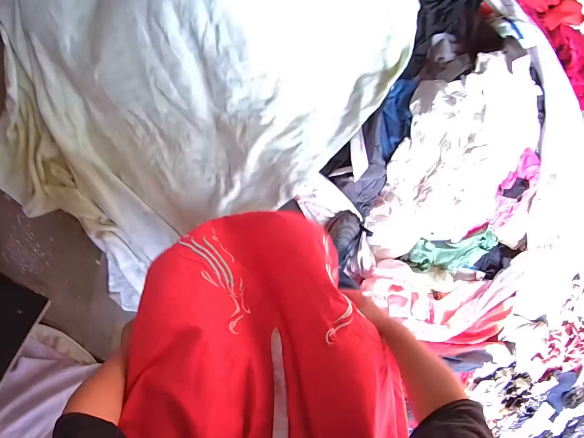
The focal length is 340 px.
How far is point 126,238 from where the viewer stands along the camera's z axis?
1.001 metres

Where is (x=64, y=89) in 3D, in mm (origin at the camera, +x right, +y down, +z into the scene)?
(-679, -409, 796)

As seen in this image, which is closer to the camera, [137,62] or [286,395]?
[286,395]

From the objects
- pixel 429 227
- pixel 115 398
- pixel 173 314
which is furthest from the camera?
pixel 429 227

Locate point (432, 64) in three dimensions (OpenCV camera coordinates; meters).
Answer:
(0.397, -0.396, 0.769)

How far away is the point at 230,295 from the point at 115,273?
686 millimetres

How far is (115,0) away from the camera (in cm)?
62.3

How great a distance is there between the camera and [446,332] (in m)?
1.064

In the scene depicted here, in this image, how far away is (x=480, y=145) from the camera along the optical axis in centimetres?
73.5

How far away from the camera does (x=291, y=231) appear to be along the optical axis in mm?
682

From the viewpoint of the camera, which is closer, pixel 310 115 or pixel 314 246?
pixel 314 246

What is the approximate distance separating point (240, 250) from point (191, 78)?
0.457 meters

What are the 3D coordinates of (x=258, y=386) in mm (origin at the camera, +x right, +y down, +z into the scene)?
(-46, 296, 539)

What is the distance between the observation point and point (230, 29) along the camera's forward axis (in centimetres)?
66.3

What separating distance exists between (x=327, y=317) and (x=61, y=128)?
94.9 cm

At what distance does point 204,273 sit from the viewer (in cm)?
65.7

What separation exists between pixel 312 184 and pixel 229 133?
0.873 feet

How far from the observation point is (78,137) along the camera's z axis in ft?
2.821

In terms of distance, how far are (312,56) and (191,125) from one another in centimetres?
39.1

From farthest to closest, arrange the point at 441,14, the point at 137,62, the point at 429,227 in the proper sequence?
1. the point at 429,227
2. the point at 137,62
3. the point at 441,14

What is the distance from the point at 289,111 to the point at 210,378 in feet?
2.079

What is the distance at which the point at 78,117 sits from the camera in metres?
0.840

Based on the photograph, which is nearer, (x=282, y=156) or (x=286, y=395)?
(x=286, y=395)
